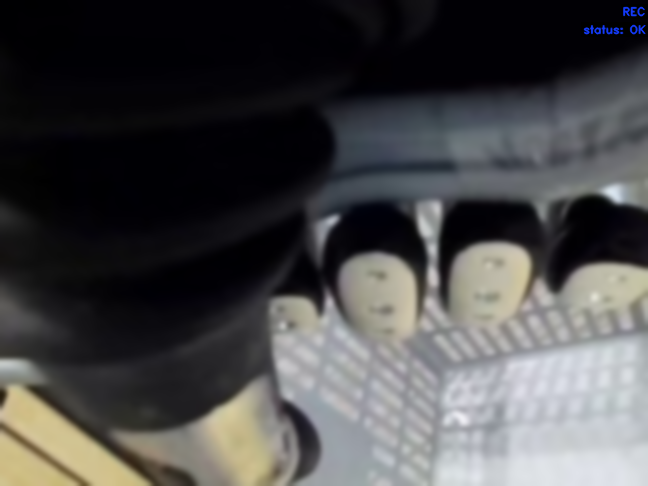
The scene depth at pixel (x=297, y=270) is 10 centimetres.
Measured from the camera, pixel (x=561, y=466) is 32 centimetres away.
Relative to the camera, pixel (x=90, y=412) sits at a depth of 7 centimetres.
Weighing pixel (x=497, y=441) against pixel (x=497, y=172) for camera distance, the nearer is pixel (x=497, y=172).
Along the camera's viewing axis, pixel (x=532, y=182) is 7 centimetres out.
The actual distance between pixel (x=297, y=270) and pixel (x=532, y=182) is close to 5 centimetres.
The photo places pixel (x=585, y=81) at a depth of 7 centimetres.
